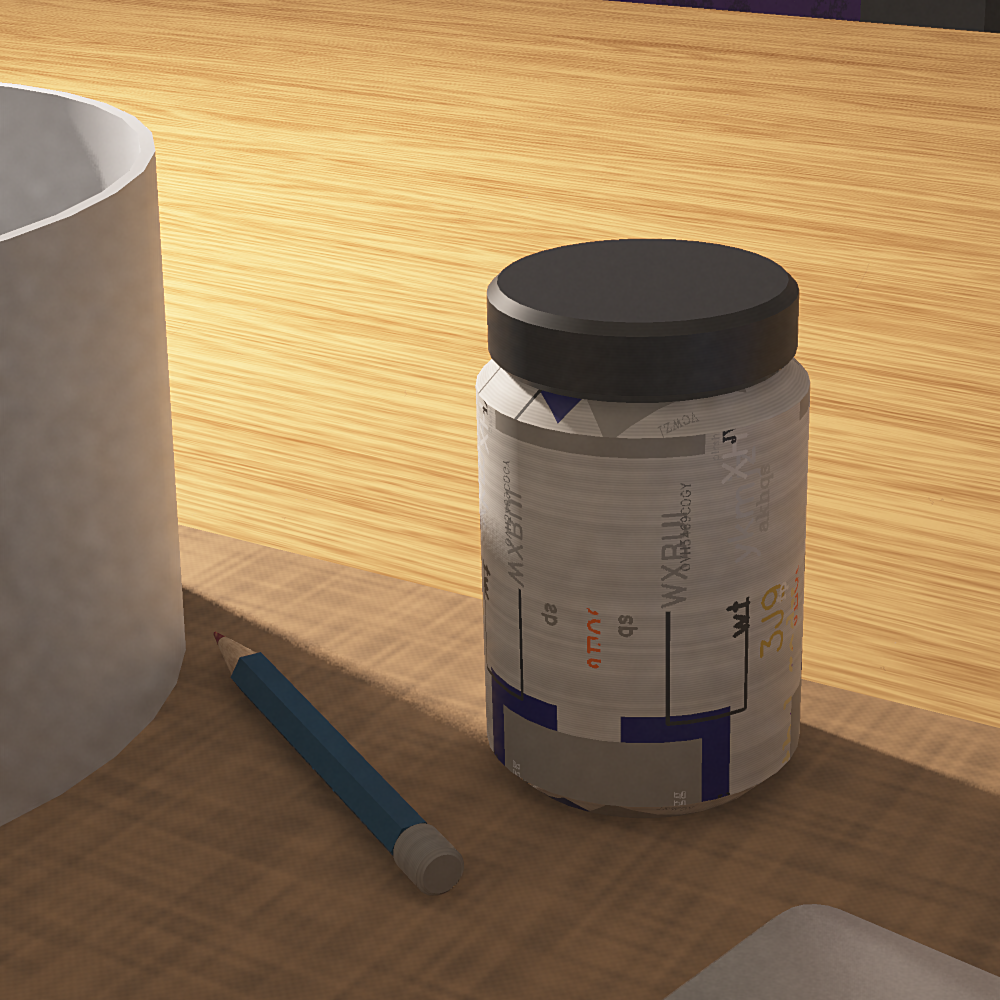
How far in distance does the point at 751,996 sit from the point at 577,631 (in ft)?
0.27

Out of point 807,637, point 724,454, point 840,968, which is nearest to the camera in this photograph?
point 840,968

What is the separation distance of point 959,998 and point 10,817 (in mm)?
188

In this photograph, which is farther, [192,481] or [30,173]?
[192,481]

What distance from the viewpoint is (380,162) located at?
92.5 cm

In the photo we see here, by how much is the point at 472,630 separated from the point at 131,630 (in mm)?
87

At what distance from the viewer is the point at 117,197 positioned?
16.51 inches

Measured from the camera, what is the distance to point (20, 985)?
374 mm

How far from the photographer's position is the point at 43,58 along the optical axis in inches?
45.77

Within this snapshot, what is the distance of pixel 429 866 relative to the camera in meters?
0.39

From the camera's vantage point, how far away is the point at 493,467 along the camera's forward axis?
40.5 centimetres

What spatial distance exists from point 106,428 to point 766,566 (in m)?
0.13

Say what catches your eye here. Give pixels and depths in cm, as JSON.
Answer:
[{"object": "pencil", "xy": [346, 772], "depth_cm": 42.2}]

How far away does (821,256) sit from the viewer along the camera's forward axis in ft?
2.55

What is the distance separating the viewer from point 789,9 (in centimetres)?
330.2

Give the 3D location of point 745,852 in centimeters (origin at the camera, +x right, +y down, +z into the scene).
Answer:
(4.6, 6.6, 40.8)

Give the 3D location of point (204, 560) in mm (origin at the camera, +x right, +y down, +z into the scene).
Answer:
(-74, 15, 540)
